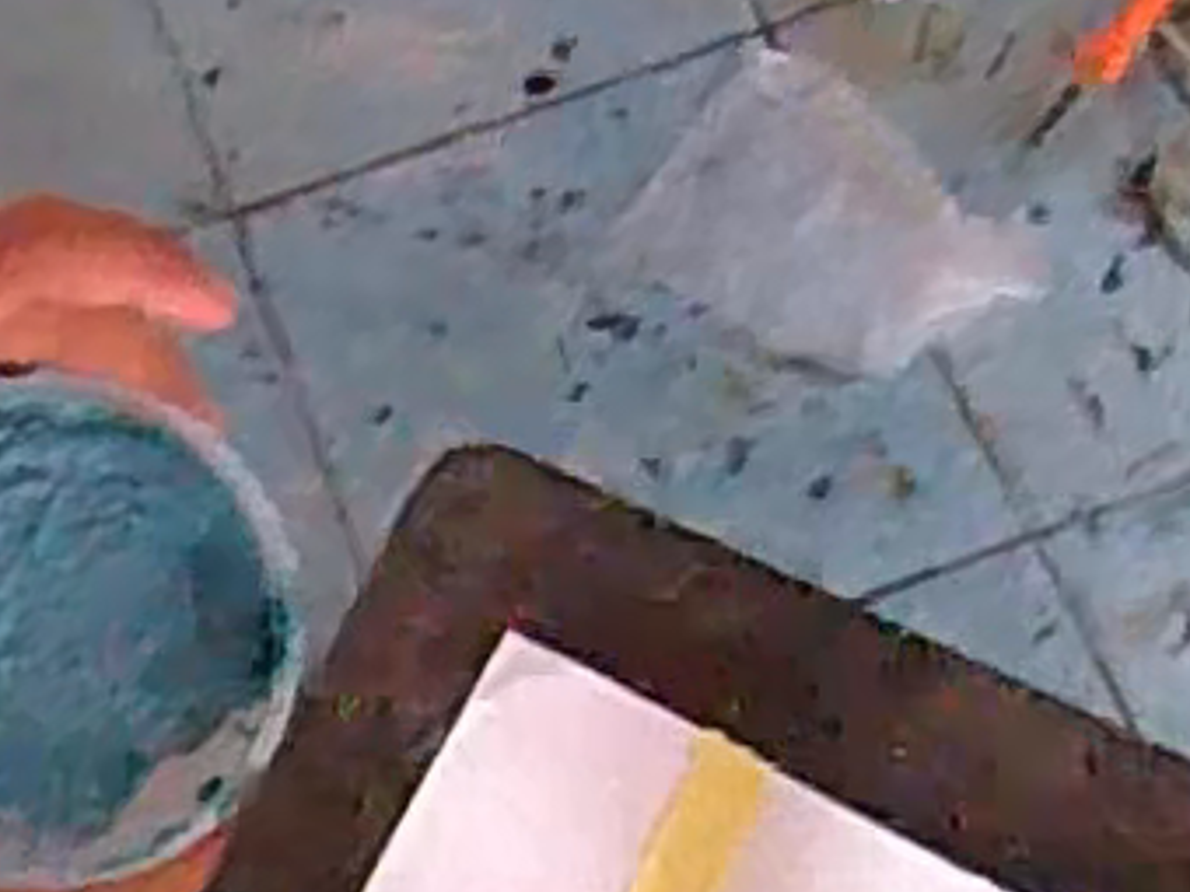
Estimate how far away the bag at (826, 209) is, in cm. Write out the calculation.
Edges: (739, 65), (1033, 298)
Real size ≈ 24.0 cm
Size in the image = √((1033 - 739)² + (298 - 65)²) = 375 px
Focal length ≈ 2110 px
Depth = focal length · real size / size in the image = 2110 · 24.0 / 375 = 135.0 cm
